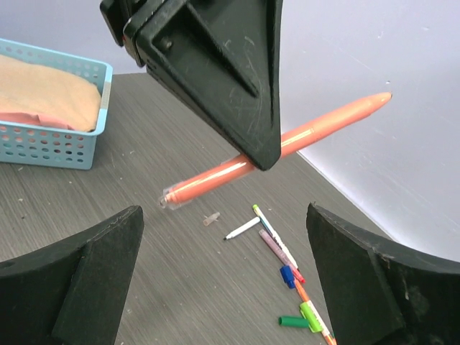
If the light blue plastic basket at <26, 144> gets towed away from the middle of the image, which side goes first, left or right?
Left.
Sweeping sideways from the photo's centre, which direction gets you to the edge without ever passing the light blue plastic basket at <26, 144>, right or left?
Right.
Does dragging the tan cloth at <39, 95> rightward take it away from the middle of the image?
No.
